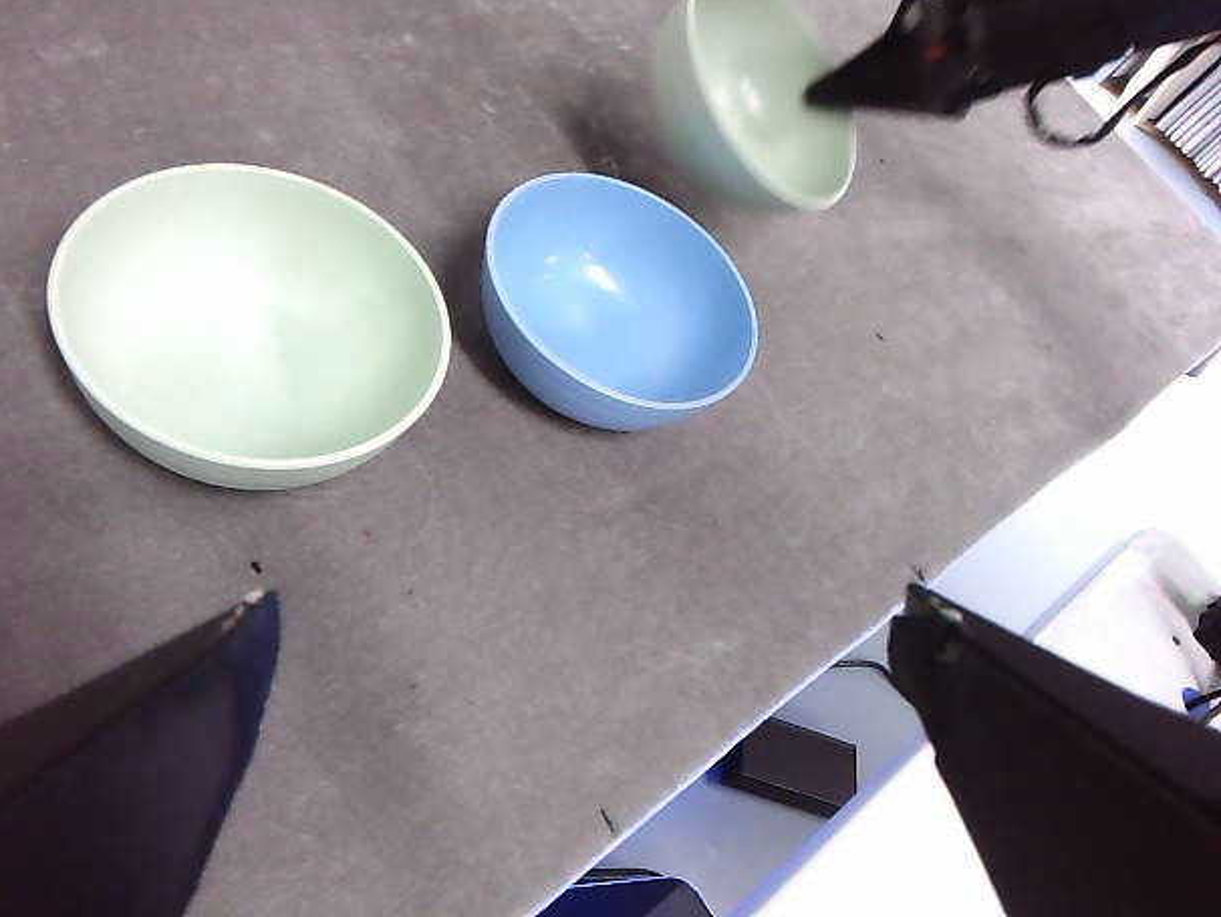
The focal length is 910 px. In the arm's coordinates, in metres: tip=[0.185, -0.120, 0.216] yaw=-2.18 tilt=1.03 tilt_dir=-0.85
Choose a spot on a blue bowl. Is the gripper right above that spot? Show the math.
Blue bowl: pixel (619, 307)
Going straight down, the gripper lands at: (348, 886)
Gap right in the image ≈ 0.096 m
Gap up in the image ≈ 0.275 m
Image right, in the arm's axes = (cos(yaw), sin(yaw)) = (cos(-2.18), sin(-2.18)) = (-0.572, -0.820)
Image up, in the arm's axes = (-sin(yaw), cos(yaw)) = (0.820, -0.572)
Move = gap right × image right + gap up × image up = 0.096 × (-0.572, -0.820) + 0.275 × (0.820, -0.572) = (0.171, -0.236) m
Goal = tip + move = (0.185, -0.120) + (0.171, -0.236) = (0.356, -0.356) m
Length of the move = √(0.171² + (-0.236)²) = 0.291 m
Lined up (within 0.02 m)? 0.291 ≥ 0.02, so no
